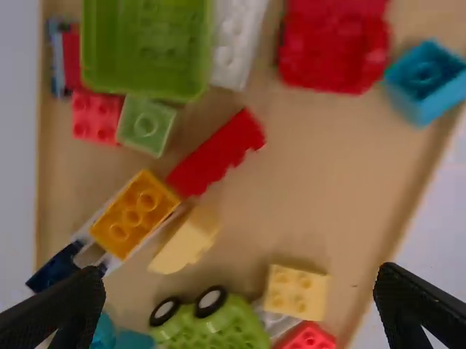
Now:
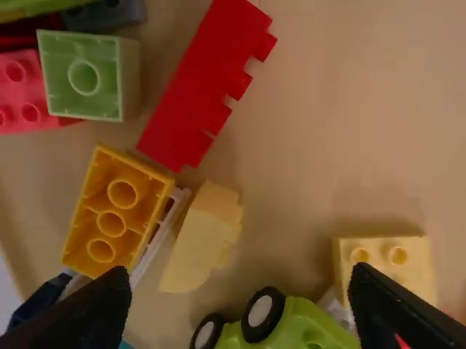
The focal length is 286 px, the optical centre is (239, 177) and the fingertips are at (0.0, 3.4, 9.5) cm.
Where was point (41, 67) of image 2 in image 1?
[121, 112]
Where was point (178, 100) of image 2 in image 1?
[200, 159]
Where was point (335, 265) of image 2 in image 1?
[266, 282]
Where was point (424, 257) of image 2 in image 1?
[321, 289]
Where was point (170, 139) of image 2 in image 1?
[188, 179]
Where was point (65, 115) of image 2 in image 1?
[124, 141]
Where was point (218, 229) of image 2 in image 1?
[198, 238]
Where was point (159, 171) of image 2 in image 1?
[174, 195]
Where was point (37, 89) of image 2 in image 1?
[111, 122]
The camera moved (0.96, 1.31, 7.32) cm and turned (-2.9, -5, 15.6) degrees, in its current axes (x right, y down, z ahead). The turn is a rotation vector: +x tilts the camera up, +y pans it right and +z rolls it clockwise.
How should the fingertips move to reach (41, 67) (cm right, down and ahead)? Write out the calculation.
Same point in image 1: (121, 112)
Lens distortion: small
With the camera's turn undone = (121, 112) rotated by (2.9, 5, -15.6) degrees = (133, 129)
Shift in x = 133 - 41 = 92 px
Pixels from centre = 133 - 239 = -106 px
Depth = (focal length × move right - pixels from centre × move ahead) / shift = (286 × 0.96 - (-106) × 7.32) / 92 = (274.56 - (-775.92)) / 92 = 1050.48 / 92 = 11.4 cm
Right of the camera ≈ -8.0 cm
Down from the camera ≈ -4.5 cm
From the fingertips = (right, down, depth) - fingertips = (-8.0, -4.5, 11.4) - (0.0, 3.4, 9.5) = (-8.0, -7.9, 1.9) cm
If I closed now, would that point be between the fingertips? no
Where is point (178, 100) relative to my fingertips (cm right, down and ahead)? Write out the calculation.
Same point in image 1: (200, 159)
Lens distortion: small
With the camera's turn undone = (200, 159) rotated by (2.9, 5, -15.6) degrees = (219, 153)
Shift in y = 153 - 100 = 53 px
Pixels from centre = 153 - 177 = -24 px
Depth = (focal length × move down - pixels from centre × move ahead) / shift = (286 × 1.31 - (-24) × 7.32) / 53 = (374.66 - (-175.68)) / 53 = 550.34 / 53 = 10.4 cm
Right of the camera = (x - centre x) × depth / focal length = (178 - 239) × 10.4 / 286 = -2.2 cm
Down from the camera = (y - centre y) × depth / focal length = (100 - 177) × 10.4 / 286 = -2.8 cm
From the fingertips = (right, down, depth) - fingertips = (-2.2, -2.8, 10.4) - (0.0, 3.4, 9.5) = (-2.2, -6.2, 0.9) cm
If I closed now, would that point be between the fingertips? no
